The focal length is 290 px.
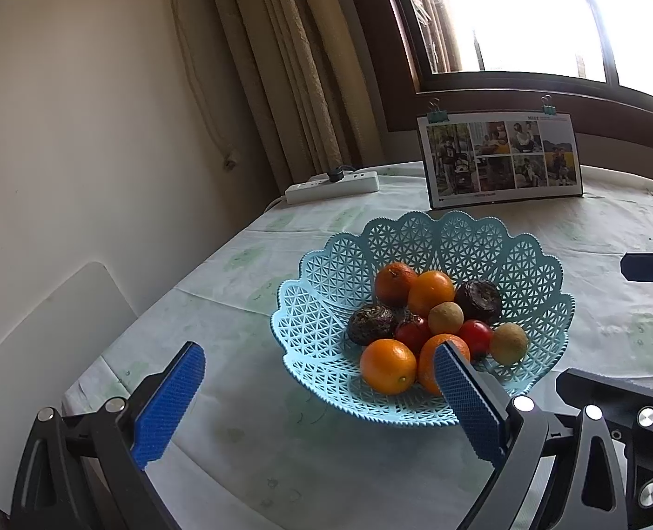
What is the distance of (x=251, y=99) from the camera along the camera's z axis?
29.95 inches

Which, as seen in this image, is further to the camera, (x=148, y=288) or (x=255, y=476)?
(x=148, y=288)

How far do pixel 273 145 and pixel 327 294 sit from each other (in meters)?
0.738

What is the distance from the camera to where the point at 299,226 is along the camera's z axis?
46.1 cm

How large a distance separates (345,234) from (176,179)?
0.605 m

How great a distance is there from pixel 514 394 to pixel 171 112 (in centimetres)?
86.4

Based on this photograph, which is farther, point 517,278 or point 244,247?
point 244,247

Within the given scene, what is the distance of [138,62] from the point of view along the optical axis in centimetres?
48.4

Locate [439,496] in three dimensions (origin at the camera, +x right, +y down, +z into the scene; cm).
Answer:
(6.4, 12.8, 11.1)

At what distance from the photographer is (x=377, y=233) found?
281 millimetres

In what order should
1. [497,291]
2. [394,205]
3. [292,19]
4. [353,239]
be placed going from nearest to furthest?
[497,291] → [353,239] → [394,205] → [292,19]

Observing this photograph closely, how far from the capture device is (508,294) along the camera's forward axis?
0.203 m

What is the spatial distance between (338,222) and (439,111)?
235 millimetres

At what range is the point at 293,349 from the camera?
183 millimetres

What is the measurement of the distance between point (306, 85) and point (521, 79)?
0.679 metres

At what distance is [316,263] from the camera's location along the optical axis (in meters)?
0.257

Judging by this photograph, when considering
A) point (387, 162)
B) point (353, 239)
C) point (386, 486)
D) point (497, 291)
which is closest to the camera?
point (386, 486)

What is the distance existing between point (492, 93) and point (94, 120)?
3.424ft

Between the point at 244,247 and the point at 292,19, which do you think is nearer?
the point at 244,247

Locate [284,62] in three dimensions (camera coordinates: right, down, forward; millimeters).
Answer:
(-117, -589, 675)

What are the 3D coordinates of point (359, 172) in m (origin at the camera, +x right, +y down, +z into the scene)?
(0.075, -0.208, 0.619)

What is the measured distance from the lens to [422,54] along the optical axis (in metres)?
0.721

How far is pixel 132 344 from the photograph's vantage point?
293 mm
